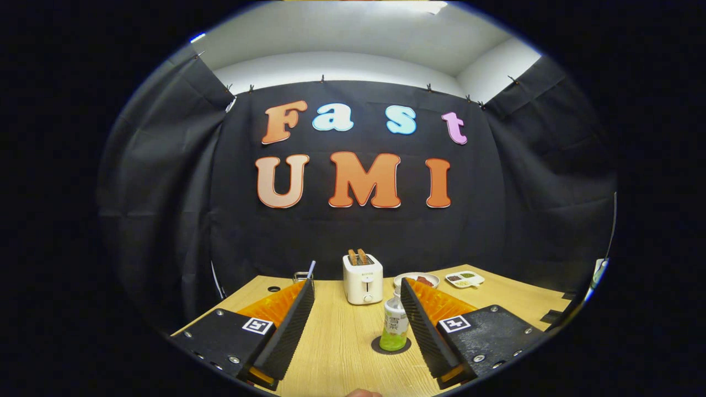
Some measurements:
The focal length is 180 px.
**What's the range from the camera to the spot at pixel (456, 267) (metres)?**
0.810 metres.

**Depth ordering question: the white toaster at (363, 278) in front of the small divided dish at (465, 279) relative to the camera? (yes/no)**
Yes.

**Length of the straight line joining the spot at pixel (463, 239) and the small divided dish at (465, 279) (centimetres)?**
35.5 centimetres.

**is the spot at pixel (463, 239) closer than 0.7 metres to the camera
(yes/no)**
No.

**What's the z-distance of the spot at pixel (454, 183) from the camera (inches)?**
36.1 inches.

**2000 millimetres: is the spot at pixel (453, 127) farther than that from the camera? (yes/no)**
No.

